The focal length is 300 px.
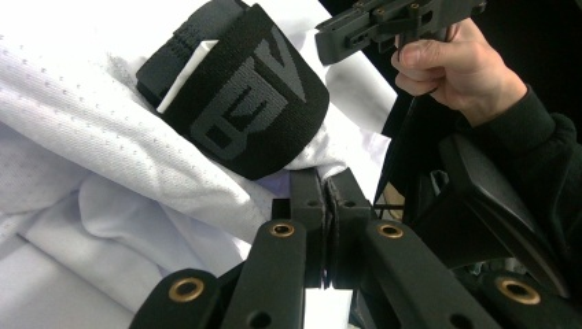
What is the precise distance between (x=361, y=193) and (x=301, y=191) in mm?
18

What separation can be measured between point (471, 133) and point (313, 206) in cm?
29.3

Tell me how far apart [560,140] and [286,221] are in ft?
1.114

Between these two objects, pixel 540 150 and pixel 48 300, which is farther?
pixel 540 150

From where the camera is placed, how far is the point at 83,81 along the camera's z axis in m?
0.069

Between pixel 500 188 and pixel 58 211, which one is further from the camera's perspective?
pixel 500 188

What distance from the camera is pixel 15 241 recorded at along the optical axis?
0.085m

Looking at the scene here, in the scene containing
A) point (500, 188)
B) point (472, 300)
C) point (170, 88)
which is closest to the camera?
point (472, 300)

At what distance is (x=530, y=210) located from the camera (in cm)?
29.5

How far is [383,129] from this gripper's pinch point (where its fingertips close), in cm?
22.3

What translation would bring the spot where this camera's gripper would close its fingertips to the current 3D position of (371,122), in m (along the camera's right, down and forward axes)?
(0.071, -0.048, 0.185)

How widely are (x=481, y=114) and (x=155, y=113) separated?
30.6 cm

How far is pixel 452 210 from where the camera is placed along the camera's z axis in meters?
0.317

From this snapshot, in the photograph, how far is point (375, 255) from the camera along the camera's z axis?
65 mm

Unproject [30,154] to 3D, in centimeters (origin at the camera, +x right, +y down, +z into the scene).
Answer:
(-7.9, -0.3, 8.9)

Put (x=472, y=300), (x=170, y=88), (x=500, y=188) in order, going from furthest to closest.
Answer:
(x=500, y=188)
(x=170, y=88)
(x=472, y=300)

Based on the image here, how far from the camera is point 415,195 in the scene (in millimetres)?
1016

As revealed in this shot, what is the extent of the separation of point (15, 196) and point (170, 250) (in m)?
0.049

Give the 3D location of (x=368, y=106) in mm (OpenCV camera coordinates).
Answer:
(84, -62, 316)

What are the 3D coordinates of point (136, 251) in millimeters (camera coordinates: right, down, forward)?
(-53, 30, 102)

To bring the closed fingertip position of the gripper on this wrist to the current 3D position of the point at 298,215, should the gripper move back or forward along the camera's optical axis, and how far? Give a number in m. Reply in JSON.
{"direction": "back", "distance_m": 0.031}

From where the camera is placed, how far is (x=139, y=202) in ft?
0.341

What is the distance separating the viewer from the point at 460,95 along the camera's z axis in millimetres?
275

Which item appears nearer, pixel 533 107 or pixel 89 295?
pixel 89 295

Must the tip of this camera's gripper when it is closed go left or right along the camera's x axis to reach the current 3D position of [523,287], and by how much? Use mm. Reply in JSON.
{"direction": "right", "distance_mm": 33}

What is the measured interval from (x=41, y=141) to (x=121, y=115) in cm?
1.9

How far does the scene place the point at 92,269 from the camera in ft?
0.305
